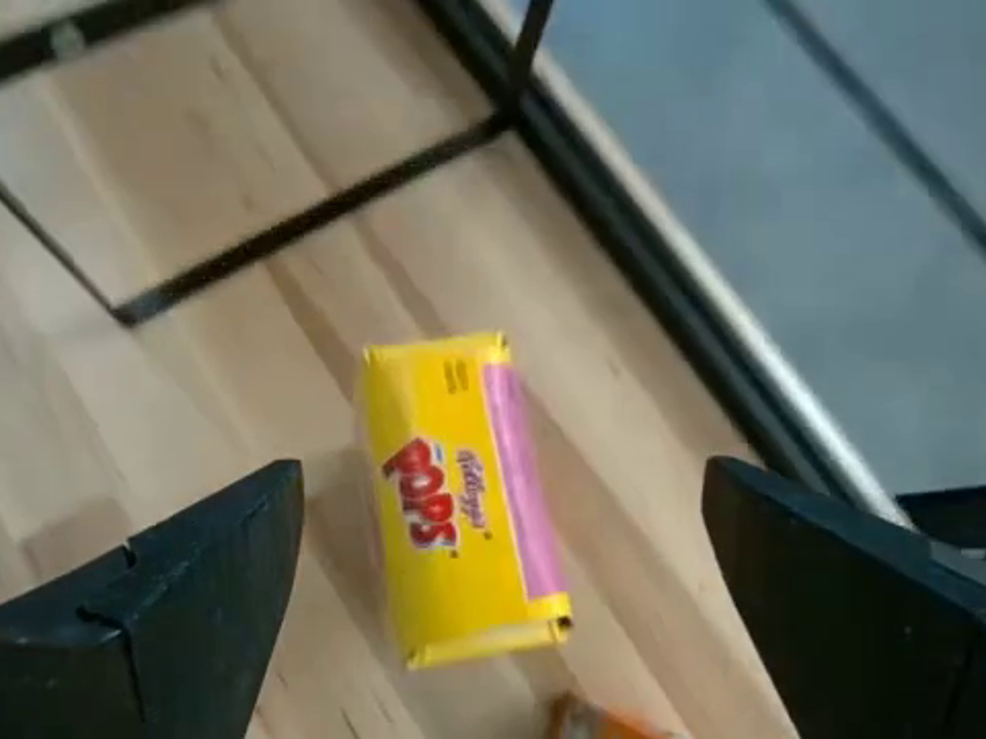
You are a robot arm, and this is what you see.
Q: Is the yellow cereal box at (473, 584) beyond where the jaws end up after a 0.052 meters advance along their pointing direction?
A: no
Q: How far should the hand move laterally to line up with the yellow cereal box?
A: 0.006 meters left, roughly.
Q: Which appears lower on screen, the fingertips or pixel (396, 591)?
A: Pixel (396, 591) is lower in the photo.
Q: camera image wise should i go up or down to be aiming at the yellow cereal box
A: Down.
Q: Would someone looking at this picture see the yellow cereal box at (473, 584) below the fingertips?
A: Yes.
